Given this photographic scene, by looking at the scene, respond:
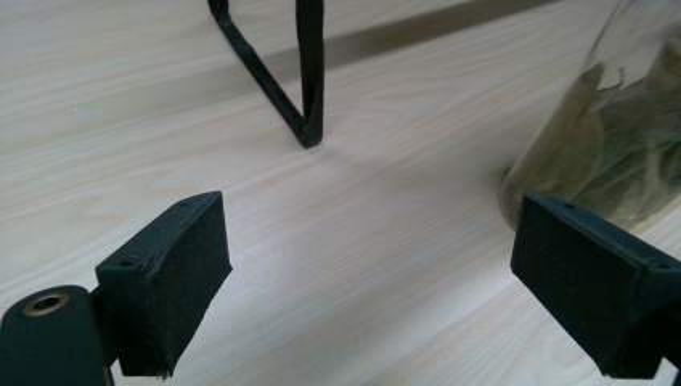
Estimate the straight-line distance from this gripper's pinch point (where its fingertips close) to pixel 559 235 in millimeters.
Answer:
53

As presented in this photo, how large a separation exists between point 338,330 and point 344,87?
17.7 centimetres

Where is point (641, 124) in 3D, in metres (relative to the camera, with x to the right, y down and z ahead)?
(0.107, -0.024, 0.123)

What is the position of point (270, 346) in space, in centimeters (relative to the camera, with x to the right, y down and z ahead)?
(-3.1, 6.8, 15.4)

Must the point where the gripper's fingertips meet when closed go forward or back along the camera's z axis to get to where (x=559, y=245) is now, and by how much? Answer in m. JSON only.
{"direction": "back", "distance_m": 0.034}

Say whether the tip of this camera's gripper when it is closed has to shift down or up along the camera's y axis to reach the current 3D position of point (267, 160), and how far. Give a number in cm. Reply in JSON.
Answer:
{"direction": "up", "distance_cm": 2.8}

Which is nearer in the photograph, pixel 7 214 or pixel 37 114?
pixel 7 214

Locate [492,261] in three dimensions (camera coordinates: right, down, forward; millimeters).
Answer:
(79, 36, 182)

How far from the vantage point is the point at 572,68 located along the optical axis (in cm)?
29.2

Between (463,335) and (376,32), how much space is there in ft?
0.856

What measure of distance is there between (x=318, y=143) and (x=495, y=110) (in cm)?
13.4

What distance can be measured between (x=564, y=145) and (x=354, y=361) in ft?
0.429

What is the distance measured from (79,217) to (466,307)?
0.682ft

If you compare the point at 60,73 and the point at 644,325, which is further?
the point at 60,73

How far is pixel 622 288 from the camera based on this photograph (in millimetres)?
64

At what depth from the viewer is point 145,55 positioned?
28.0 cm

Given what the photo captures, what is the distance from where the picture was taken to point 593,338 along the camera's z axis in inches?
2.80

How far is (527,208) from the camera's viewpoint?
0.090 m

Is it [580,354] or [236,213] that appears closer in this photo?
[580,354]

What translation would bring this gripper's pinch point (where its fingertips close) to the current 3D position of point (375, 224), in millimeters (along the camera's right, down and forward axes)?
(9, 10, 80)

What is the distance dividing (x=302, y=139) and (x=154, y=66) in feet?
0.485

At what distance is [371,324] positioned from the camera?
0.529 ft

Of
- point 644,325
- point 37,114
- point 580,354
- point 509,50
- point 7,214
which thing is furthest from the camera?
point 509,50

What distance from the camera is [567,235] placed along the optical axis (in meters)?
0.077

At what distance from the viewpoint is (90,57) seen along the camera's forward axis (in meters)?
0.276

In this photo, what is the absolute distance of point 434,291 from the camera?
17.1 cm

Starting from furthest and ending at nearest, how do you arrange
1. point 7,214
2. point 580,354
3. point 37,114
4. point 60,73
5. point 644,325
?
point 60,73, point 37,114, point 7,214, point 580,354, point 644,325
